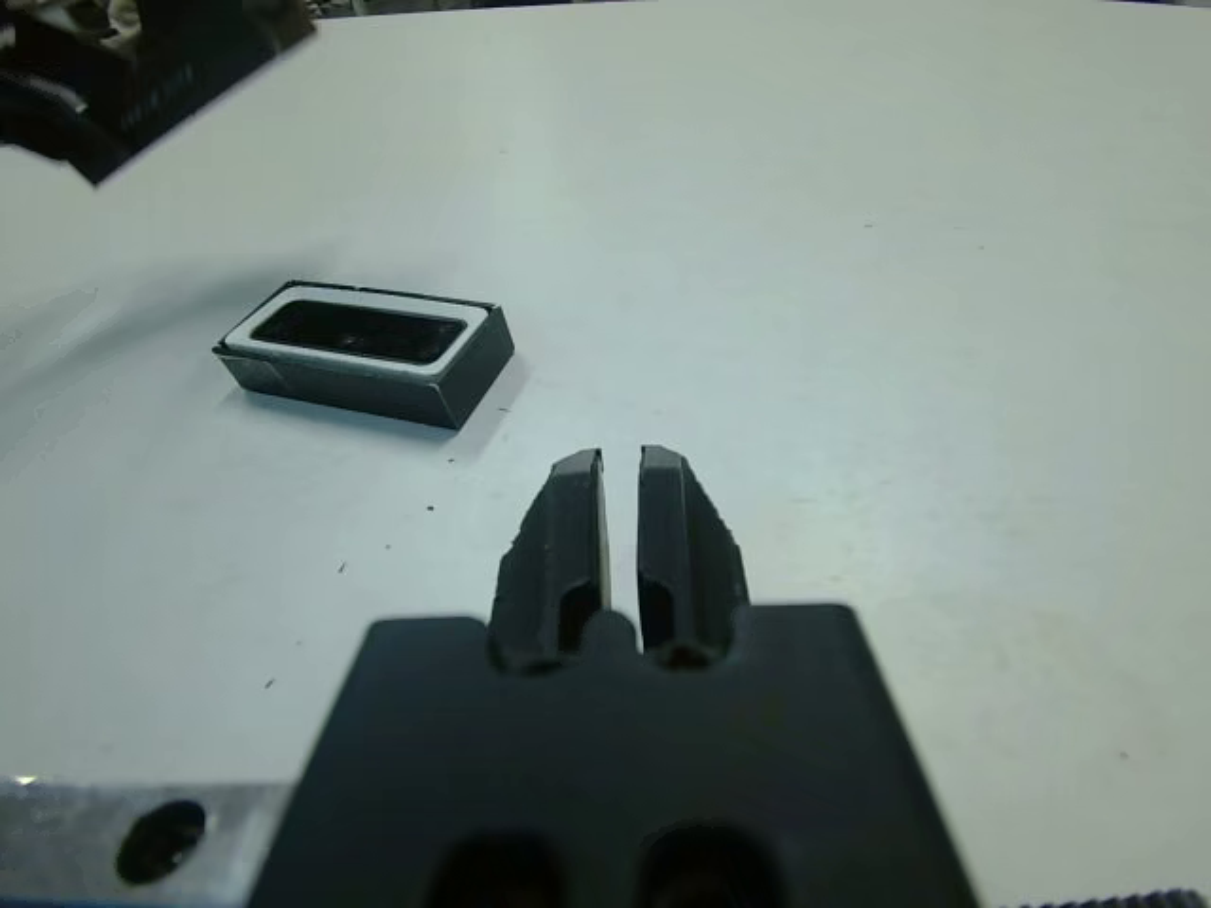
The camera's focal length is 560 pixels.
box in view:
yes
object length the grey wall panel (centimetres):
no grey wall panel visible
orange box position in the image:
orange box not found
